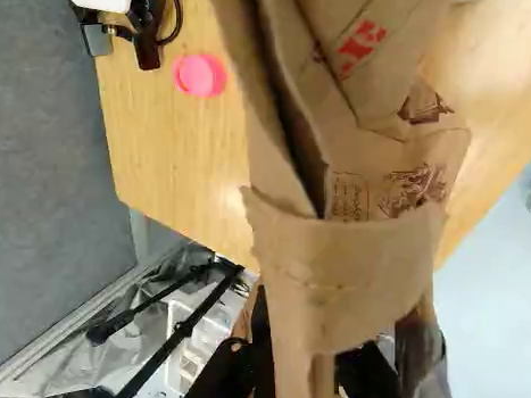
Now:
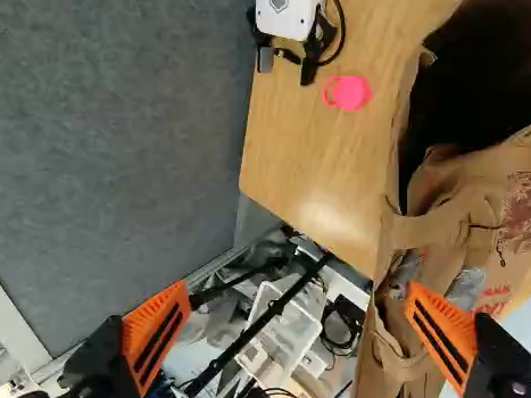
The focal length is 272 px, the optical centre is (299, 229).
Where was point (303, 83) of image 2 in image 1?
[144, 66]
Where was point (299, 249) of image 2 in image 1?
[218, 255]
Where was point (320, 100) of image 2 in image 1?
[174, 88]
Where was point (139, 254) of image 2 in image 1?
out of view
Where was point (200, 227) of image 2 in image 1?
[77, 251]
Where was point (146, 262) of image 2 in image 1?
[1, 306]
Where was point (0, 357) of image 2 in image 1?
out of view
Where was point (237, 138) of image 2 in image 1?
[100, 139]
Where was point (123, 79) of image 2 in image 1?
out of view
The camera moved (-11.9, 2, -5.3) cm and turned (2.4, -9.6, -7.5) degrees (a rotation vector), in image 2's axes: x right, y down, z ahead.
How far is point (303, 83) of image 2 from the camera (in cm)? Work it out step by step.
Same point in image 1: (144, 66)
Lens distortion: small
Without the rotation = (144, 66) rotated by (-2.4, 9.6, 7.5) degrees = (221, 77)
Shift in x = 221 − 303 = -82 px
Pixels from centre = 221 − 299 = -78 px
Depth = (focal length × move right − pixels from centre × move ahead) / shift = (272 × (-11.9) − (-78) × (-5.3)) / (-82) = (-3236.8 − 413.4) / (-82) = -3650.2 / (-82) = 44.5 cm
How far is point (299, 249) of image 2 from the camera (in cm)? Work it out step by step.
Same point in image 1: (218, 255)
Lens distortion: small
Without the rotation = (218, 255) rotated by (-2.4, 9.6, 7.5) degrees = (262, 258)
Shift in x = 262 − 299 = -37 px
Pixels from centre = 262 − 299 = -37 px
Depth = (focal length × move right − pixels from centre × move ahead) / shift = (272 × (-11.9) − (-37) × (-5.3)) / (-37) = (-3236.8 − 196.1) / (-37) = -3432.9 / (-37) = 92.8 cm
